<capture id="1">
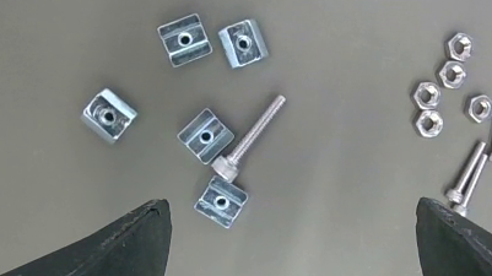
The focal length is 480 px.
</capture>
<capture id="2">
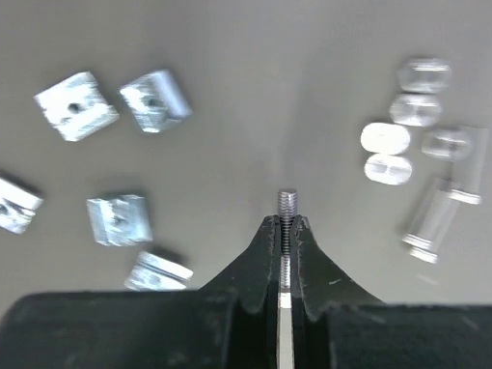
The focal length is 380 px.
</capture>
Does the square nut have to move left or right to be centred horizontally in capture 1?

right

